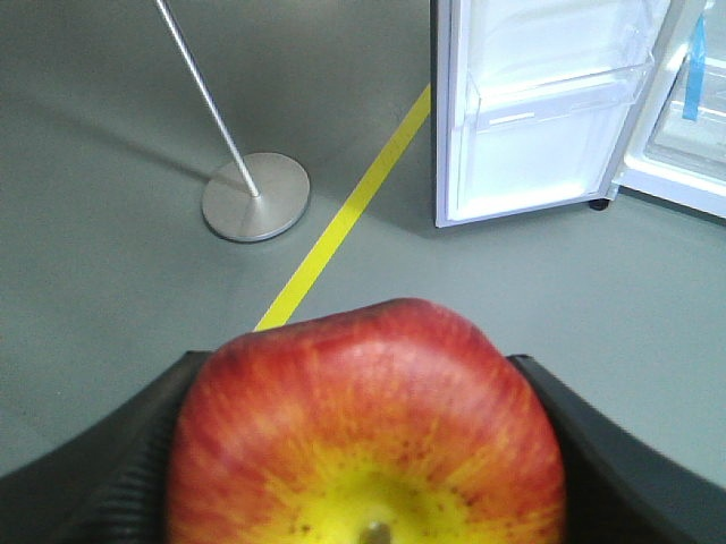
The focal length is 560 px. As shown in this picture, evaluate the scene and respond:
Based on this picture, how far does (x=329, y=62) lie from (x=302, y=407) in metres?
1.75

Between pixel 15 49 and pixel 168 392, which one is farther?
pixel 15 49

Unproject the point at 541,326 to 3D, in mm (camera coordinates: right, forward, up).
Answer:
(371, 1164, -155)

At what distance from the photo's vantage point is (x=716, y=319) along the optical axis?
3.697 feet

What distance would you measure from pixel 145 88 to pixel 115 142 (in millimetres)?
229

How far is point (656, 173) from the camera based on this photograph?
1.23 m

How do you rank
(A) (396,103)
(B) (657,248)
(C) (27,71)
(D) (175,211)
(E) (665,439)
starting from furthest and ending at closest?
1. (C) (27,71)
2. (A) (396,103)
3. (D) (175,211)
4. (B) (657,248)
5. (E) (665,439)

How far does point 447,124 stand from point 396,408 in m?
0.94

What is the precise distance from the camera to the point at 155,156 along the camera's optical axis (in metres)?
1.59

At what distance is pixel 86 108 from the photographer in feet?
5.76

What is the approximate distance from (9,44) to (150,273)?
50.40 inches

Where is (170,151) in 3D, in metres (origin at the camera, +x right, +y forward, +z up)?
(-0.543, 1.595, 0.288)

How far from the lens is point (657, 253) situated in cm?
122.3

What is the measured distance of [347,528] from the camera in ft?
0.29

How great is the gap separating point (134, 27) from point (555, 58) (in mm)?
1601

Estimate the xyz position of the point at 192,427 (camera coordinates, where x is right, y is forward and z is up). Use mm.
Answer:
(-27, 89, -28)

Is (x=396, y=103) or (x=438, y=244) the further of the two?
(x=396, y=103)

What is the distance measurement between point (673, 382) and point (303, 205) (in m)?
0.88

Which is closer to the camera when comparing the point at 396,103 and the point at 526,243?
the point at 526,243

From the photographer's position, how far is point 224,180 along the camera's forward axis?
146.0cm

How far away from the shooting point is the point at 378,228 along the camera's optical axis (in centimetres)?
135.2

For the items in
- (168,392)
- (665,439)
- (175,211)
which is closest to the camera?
(168,392)

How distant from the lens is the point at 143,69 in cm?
182.6
